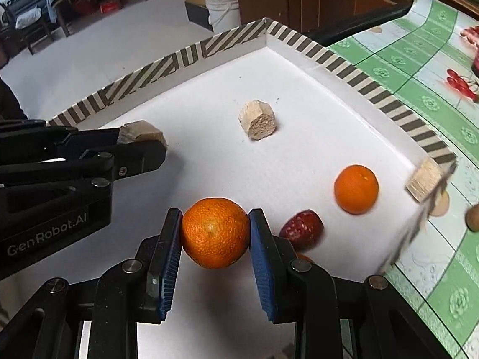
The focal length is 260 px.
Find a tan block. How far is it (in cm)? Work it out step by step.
Location: (257, 119)
Endpoints: (249, 101), (264, 137)
Apparent span = √((264 − 249)² + (137 − 101)²) = 39 px
True span ≈ 2.9 cm
Distance = focal length × true span / apparent span = 260 × 2.9 / 39 = 19.3 cm
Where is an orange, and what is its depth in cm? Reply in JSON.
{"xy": [216, 232], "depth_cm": 10.2}
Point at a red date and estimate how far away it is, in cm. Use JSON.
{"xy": [302, 228], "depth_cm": 13.4}
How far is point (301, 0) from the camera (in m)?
1.137
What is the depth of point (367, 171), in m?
0.140
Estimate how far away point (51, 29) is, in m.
2.891
